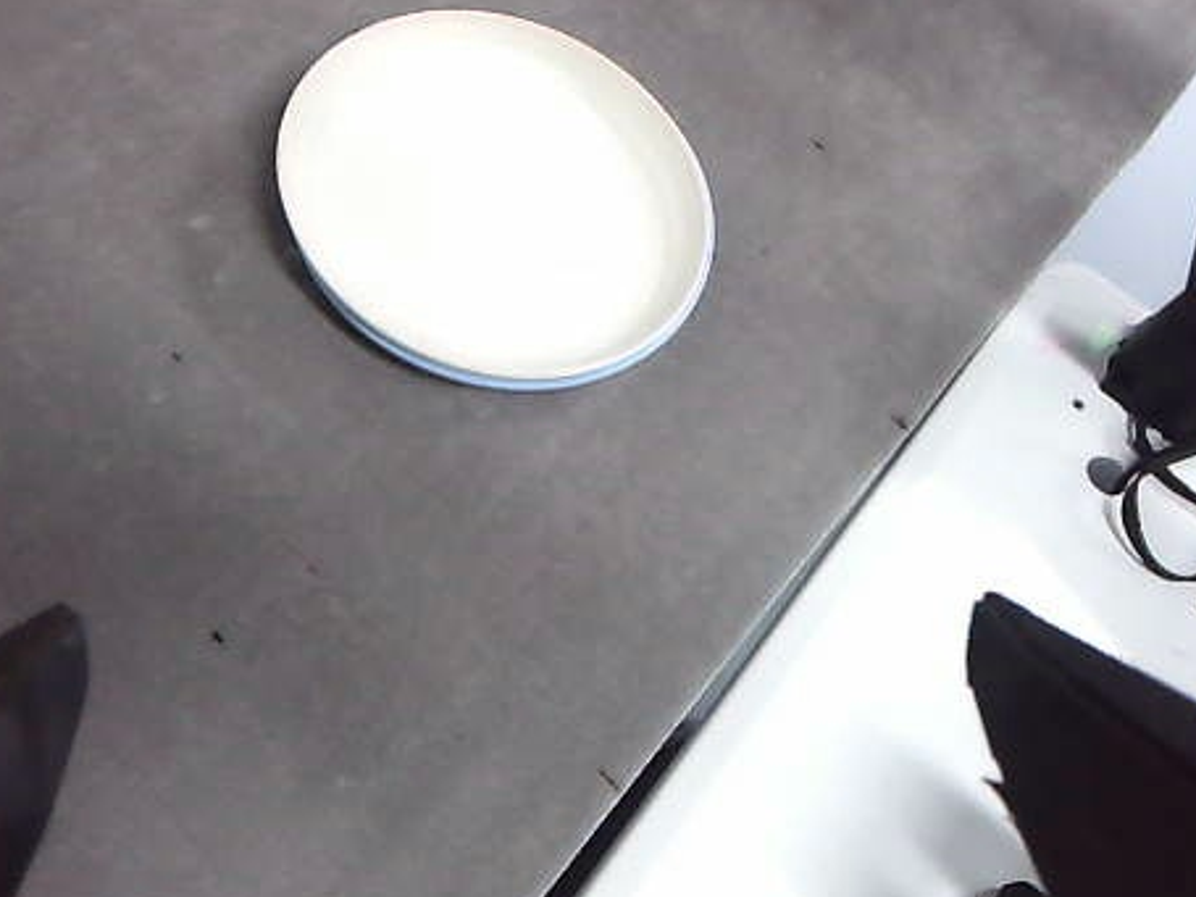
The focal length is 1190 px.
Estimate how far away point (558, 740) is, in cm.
46.4
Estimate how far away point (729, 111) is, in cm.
64.0
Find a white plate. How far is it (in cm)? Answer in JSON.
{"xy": [498, 206], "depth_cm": 56.7}
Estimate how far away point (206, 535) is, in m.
0.475
